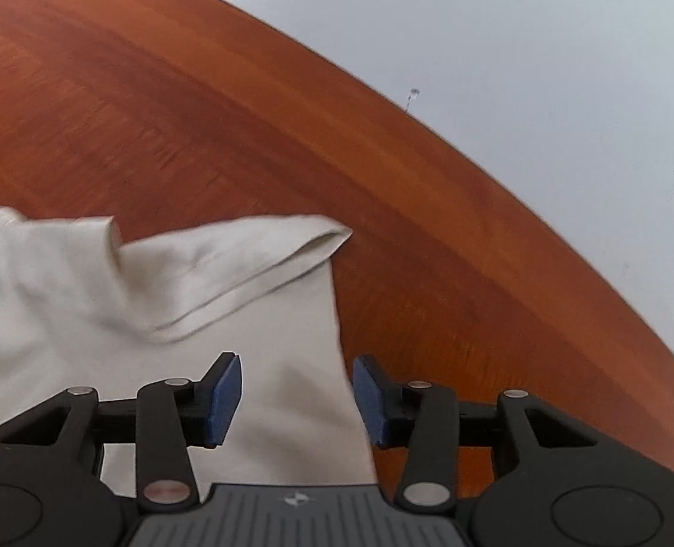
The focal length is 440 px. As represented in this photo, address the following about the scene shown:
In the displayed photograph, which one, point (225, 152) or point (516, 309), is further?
point (516, 309)

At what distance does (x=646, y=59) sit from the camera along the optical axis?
0.722ft

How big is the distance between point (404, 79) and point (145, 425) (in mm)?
321

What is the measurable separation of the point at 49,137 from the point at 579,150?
0.371 m

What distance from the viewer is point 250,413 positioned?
197 millimetres

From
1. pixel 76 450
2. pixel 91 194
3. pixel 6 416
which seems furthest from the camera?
pixel 91 194

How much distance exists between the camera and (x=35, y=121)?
207 millimetres

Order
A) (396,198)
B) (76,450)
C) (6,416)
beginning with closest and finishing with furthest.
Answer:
(76,450)
(6,416)
(396,198)

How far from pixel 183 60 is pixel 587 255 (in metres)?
0.381

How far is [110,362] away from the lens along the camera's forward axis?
0.178 m

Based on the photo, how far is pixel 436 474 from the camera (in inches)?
2.47

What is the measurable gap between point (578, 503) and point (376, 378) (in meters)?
0.067

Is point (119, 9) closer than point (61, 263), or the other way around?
point (61, 263)

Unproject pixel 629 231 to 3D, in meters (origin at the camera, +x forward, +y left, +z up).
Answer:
(0.327, -0.261, 0.035)

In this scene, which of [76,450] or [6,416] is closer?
[76,450]

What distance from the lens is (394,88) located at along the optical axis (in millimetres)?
331

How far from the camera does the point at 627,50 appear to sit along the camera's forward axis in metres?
0.223

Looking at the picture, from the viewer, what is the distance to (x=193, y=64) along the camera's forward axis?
0.273 meters

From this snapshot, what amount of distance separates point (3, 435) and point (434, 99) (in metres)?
0.344

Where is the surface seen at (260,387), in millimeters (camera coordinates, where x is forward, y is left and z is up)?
(204, 36, -55)

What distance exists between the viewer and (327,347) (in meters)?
0.226

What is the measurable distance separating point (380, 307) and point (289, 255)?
0.062 meters

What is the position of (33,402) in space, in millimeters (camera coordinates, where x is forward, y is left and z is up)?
(153, 132, -58)
